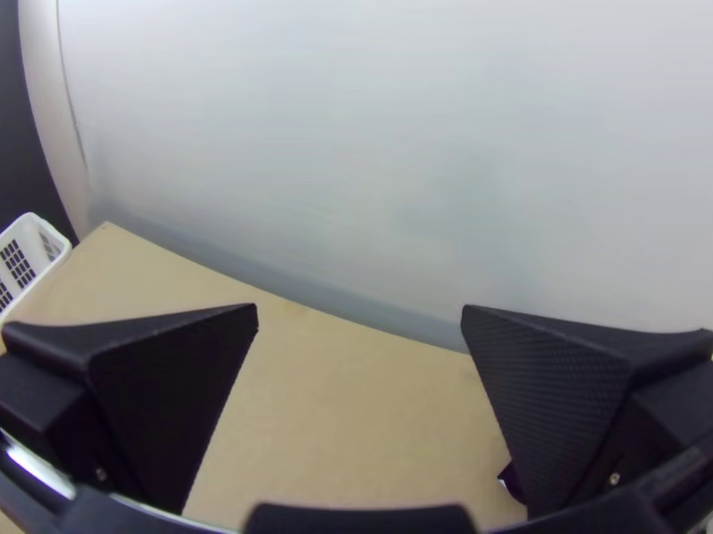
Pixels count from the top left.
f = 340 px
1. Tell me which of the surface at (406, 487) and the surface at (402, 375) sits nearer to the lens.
The surface at (406, 487).
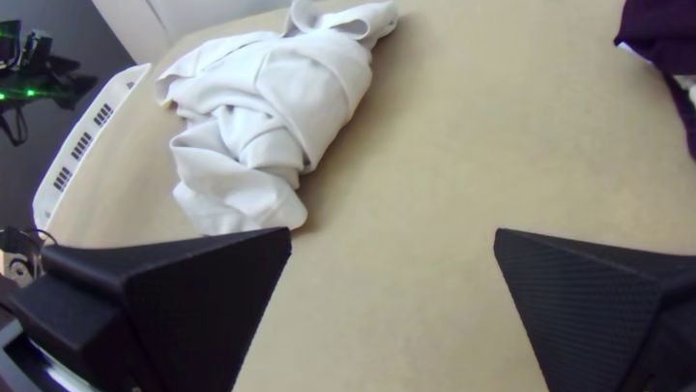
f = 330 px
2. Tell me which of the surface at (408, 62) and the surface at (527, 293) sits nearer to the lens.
The surface at (527, 293).
